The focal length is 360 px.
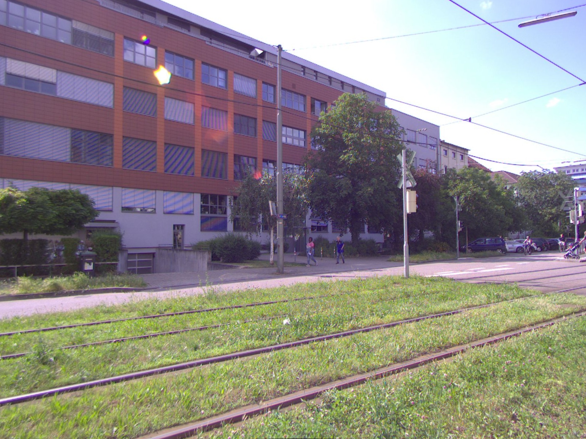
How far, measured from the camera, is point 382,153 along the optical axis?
35.7 m

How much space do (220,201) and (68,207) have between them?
82.1ft

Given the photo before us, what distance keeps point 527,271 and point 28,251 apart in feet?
63.7

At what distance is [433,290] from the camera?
908cm

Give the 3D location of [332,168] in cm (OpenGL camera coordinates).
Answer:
(378, 477, -3495)

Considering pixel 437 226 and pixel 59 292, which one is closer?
pixel 59 292

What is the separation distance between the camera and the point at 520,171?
204 feet

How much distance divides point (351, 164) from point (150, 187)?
17841 mm

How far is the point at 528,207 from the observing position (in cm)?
6173

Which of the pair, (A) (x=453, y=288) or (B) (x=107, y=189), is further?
(B) (x=107, y=189)

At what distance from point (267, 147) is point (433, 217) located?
19.1 meters

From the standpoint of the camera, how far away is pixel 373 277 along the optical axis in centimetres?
1169

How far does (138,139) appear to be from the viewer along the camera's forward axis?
32037mm

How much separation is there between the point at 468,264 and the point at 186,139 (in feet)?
88.7

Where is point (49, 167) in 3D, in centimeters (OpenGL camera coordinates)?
(-1848, 383, -2768)

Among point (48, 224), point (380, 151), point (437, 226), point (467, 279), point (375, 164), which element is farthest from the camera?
point (437, 226)

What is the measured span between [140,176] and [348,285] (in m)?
26.8

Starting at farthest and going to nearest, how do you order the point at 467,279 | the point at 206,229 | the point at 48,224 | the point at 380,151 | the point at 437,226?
1. the point at 437,226
2. the point at 206,229
3. the point at 380,151
4. the point at 48,224
5. the point at 467,279

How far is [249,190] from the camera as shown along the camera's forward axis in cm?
2034

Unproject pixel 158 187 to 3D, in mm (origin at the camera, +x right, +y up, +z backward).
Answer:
(-12174, 2775, -32838)

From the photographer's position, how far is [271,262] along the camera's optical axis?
20614mm

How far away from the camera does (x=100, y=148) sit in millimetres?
30130

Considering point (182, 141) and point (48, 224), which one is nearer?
point (48, 224)
